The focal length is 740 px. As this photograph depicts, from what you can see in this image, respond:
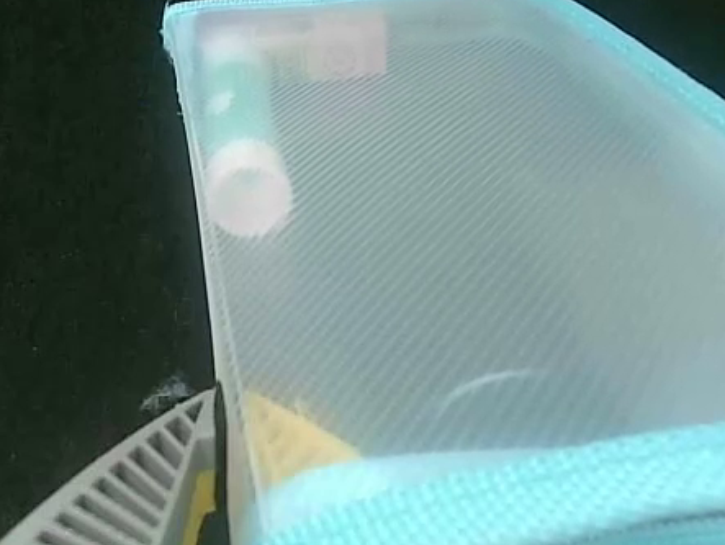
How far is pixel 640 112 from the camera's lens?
0.790ft

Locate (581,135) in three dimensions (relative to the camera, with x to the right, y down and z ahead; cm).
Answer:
(6.7, -4.2, 23.7)

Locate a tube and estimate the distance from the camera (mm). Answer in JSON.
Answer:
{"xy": [243, 156], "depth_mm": 221}

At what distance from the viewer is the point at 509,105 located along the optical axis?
0.242m

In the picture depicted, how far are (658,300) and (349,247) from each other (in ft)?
0.272

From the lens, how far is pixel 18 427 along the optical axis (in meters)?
0.232

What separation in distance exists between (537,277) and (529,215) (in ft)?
0.071

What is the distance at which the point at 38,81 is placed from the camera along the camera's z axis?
24.6cm

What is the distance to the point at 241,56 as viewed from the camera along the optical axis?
9.38 inches

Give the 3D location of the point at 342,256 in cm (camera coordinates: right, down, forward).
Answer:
(-0.5, -0.4, 20.3)

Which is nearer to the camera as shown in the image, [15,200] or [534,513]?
[534,513]

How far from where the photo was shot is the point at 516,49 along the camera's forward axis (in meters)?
0.255

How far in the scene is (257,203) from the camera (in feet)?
0.693

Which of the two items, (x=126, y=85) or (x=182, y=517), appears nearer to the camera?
(x=182, y=517)

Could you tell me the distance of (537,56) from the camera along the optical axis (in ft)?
0.835

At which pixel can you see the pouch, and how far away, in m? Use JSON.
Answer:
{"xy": [485, 254], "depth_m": 0.209}

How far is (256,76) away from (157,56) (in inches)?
1.63

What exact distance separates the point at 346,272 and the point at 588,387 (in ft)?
0.221
